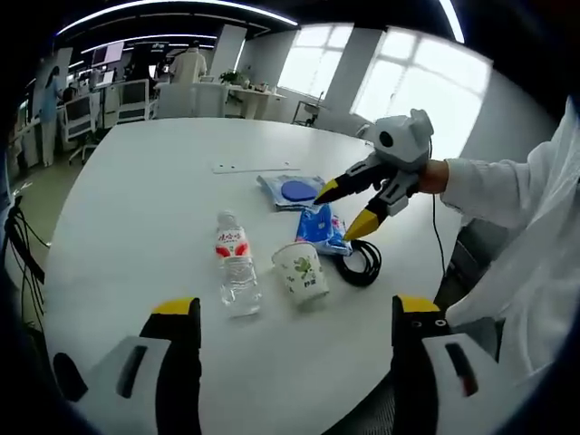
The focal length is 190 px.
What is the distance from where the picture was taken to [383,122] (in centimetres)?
21.3

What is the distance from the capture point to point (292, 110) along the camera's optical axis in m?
3.415

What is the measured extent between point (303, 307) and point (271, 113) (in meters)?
3.557

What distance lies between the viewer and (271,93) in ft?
9.564

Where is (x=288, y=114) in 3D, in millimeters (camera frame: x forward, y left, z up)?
(3411, 163, 2006)

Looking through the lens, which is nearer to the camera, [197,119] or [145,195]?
[145,195]

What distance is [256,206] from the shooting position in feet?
1.376

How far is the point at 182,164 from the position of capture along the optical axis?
0.452 m

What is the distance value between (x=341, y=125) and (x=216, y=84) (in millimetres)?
2302

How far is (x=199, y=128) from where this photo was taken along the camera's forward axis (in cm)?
69.5

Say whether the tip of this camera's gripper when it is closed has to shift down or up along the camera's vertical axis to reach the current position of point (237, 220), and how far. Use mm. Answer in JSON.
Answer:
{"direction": "up", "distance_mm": 41}

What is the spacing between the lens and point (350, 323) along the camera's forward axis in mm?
266

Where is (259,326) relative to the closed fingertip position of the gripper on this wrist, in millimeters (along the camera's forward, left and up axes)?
(101, 48, -100)

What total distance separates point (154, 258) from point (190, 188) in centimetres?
20.4

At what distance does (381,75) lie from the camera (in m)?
2.030

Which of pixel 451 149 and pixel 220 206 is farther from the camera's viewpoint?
pixel 451 149

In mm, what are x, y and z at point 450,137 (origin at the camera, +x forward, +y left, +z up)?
(1586, -1846, 944)

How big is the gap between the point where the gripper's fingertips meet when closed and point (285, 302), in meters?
0.164

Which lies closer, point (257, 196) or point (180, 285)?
point (180, 285)

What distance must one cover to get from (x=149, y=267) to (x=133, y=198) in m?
0.194

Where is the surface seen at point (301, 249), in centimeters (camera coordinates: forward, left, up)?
(27.6, -0.6, -4.9)

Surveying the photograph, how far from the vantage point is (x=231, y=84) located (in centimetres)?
270.6

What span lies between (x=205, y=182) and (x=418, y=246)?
2.107ft

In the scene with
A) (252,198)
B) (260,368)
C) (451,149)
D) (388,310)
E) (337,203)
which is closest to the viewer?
(260,368)

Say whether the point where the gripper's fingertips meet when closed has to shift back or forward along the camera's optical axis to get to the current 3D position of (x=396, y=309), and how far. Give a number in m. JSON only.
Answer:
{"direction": "back", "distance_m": 0.036}

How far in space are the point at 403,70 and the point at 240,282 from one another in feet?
9.923

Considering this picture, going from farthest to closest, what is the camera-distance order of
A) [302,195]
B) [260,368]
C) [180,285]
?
[302,195] → [180,285] → [260,368]
